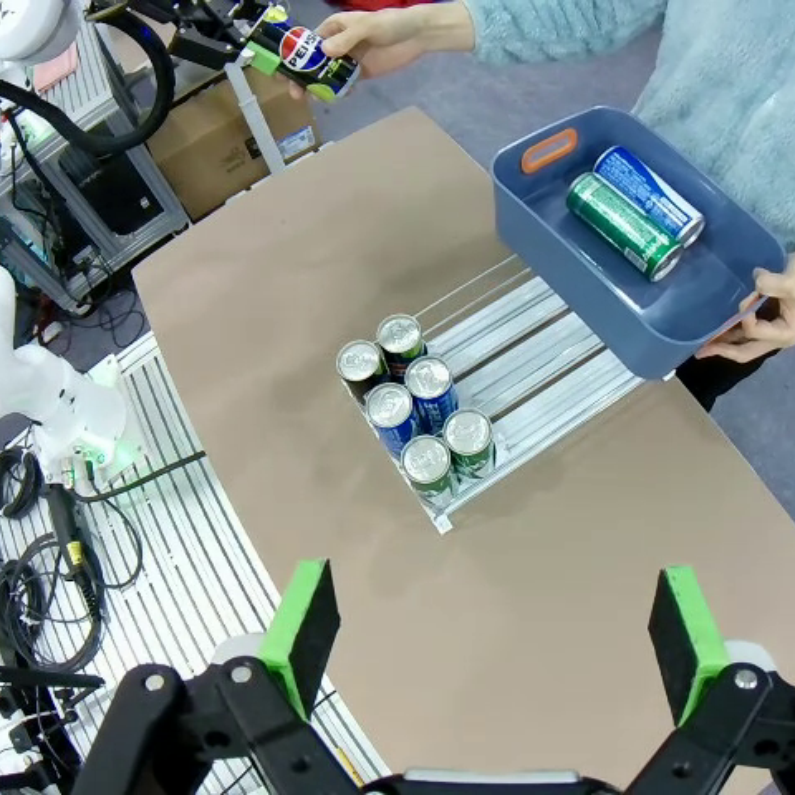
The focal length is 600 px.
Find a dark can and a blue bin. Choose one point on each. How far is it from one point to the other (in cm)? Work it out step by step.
Dark can: pixel (391, 413), depth ≈ 63.1 cm
Blue bin: pixel (701, 313), depth ≈ 60.0 cm
Difference in the image plane ≈ 34.6 cm
Depth difference = 63.1 − 60.0 = 3.1 cm
Straight-line distance = √(difference in the image plane² + depth difference²) = √(34.6² + 3.1²) = 34.7 cm
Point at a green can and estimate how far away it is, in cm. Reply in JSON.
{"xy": [620, 222], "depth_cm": 59.2}
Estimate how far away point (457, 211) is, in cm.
90.0
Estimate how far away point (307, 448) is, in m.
0.774
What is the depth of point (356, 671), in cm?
66.9
